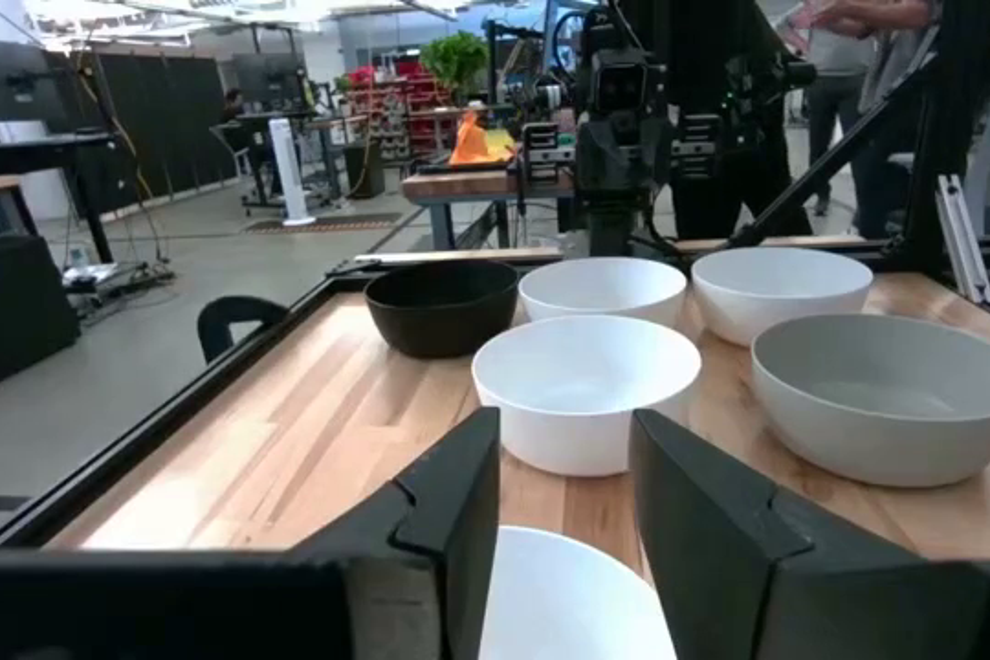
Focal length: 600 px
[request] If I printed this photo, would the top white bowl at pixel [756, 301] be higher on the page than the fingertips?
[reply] yes
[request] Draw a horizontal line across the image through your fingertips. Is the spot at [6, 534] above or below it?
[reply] below
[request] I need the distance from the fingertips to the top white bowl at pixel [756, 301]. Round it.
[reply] about 44 centimetres
